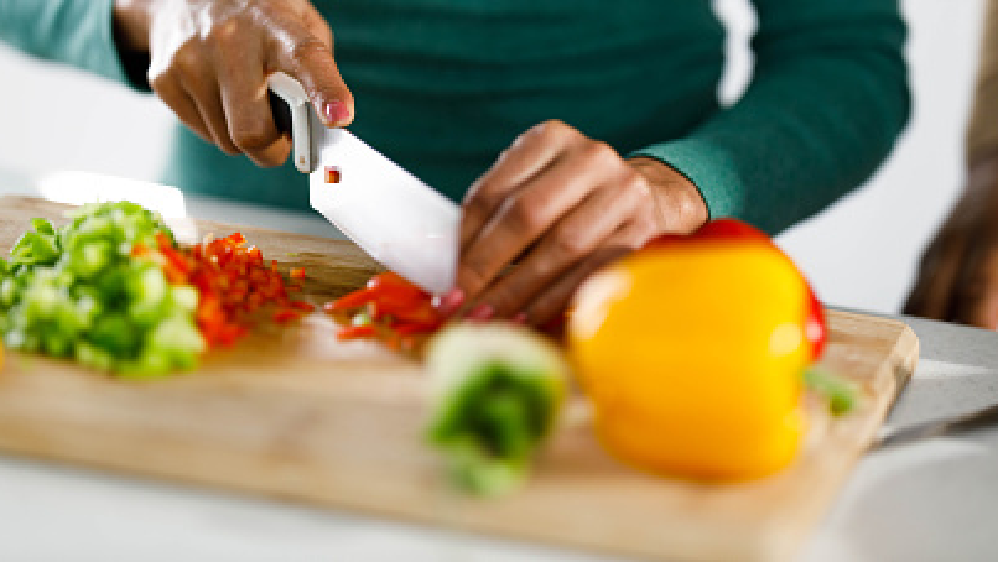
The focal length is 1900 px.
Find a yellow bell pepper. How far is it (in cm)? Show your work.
Pixel: (699, 355)
Edges: (692, 476), (707, 226)
Span in the image = √((707 − 692)² + (476 − 226)²) = 250 px
Actual span ≈ 10.2 cm
Distance = focal length × actual span / span in the image = 1900 × 10.2 / 250 = 77.5 cm
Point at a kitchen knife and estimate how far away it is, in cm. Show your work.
Pixel: (370, 194)
Edges: (268, 92), (454, 278)
Span in the image = √((454 − 268)² + (278 − 92)²) = 263 px
Actual span ≈ 13.1 cm
Distance = focal length × actual span / span in the image = 1900 × 13.1 / 263 = 94.6 cm
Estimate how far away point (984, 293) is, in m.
1.07
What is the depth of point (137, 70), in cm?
110.2
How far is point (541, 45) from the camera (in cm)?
111.3
